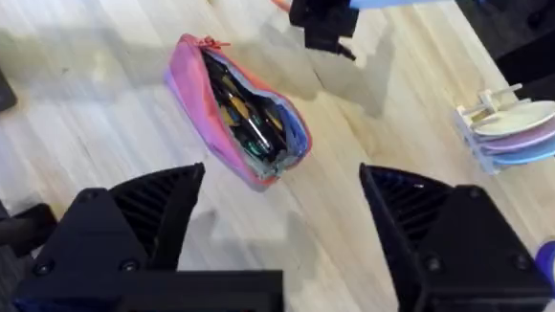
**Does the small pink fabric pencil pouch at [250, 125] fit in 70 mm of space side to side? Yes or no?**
no

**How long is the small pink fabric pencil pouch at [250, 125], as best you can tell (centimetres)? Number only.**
21.8

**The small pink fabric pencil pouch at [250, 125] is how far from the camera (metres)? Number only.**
0.480

